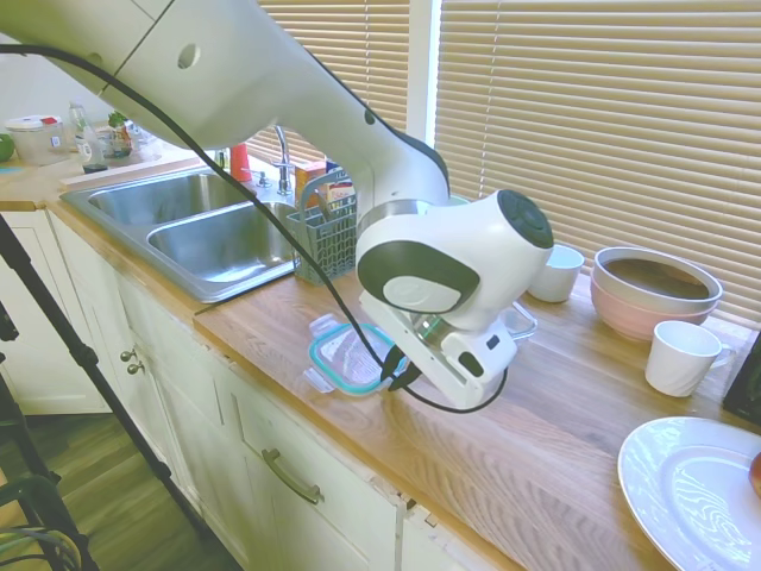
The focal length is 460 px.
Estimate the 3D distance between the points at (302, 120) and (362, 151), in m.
0.067
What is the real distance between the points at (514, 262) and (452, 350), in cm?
13.4
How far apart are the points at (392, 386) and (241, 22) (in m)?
0.481
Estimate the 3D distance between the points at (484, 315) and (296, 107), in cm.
26.0
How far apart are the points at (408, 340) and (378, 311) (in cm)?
5.3
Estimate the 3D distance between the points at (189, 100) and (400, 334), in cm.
37.2
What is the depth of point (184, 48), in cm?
24.8
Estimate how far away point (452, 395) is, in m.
0.551
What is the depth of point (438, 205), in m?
0.410
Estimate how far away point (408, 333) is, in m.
0.560
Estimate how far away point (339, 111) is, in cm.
40.2
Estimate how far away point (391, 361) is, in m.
0.616
